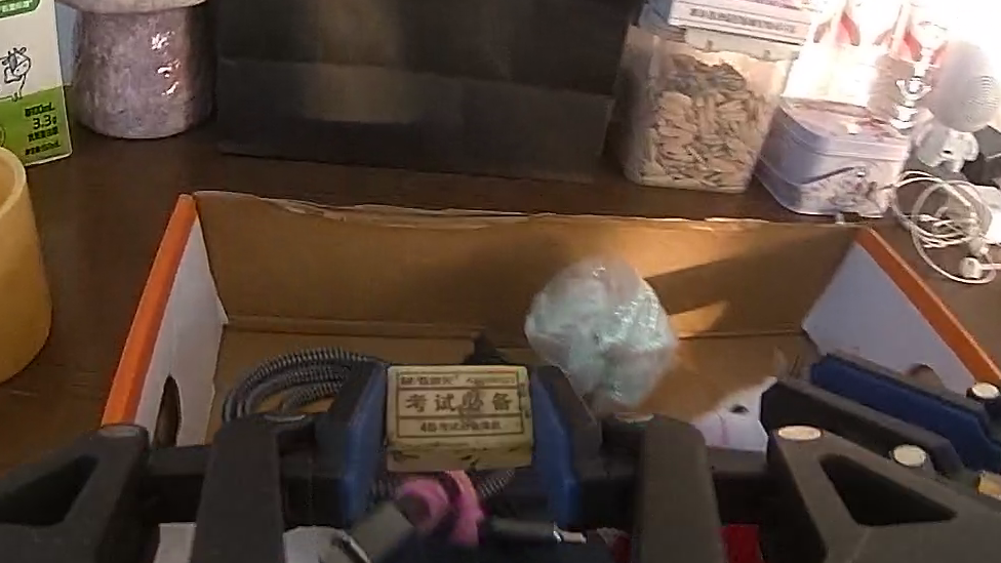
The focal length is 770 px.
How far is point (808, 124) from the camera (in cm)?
50.7
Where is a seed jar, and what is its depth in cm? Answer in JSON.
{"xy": [702, 116], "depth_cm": 49.4}
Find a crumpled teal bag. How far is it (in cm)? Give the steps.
Location: (598, 330)
Opposite edges: (548, 281), (662, 378)
Span in pixels = √((662 - 548)² + (378 - 281)²) = 150 px
Actual span ≈ 6.3 cm
Depth = focal length × actual span / span in pixels = 770 × 6.3 / 150 = 32.3 cm
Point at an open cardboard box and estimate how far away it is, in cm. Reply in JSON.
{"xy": [157, 288], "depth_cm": 24.7}
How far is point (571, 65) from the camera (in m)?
0.477
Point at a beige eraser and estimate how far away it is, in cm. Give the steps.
Location: (459, 413)
Opposite edges: (458, 365), (459, 469)
Span in pixels = √((459 - 458)² + (469 - 365)²) = 104 px
Actual span ≈ 1.8 cm
Depth = focal length × actual span / span in pixels = 770 × 1.8 / 104 = 13.3 cm
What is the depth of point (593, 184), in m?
0.516
